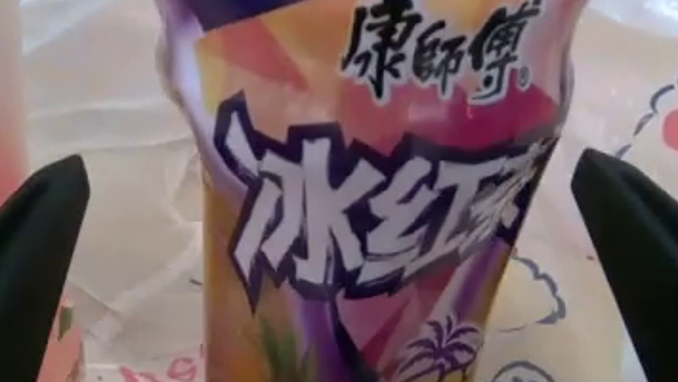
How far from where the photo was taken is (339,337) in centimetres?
8.9

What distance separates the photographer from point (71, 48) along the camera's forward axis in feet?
0.735

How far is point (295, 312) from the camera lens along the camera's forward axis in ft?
0.288

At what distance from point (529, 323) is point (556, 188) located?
41mm

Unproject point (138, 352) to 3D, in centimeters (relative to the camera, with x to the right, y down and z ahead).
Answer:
(-6.7, 5.4, 20.4)

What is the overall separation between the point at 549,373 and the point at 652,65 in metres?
0.087

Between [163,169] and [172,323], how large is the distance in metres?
0.083

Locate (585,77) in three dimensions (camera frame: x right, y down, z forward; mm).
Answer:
(70, -32, 185)

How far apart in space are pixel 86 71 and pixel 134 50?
0.79 inches

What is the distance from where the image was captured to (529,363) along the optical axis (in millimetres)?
186

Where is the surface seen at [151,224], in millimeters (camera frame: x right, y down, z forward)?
(-77, 14, 255)

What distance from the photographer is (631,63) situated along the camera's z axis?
17.1 centimetres

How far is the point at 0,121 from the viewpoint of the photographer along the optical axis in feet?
0.404

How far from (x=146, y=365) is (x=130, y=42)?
4.62 inches

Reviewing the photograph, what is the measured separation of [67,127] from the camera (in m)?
0.240

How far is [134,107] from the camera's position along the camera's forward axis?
252 mm

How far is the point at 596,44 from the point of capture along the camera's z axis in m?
0.176
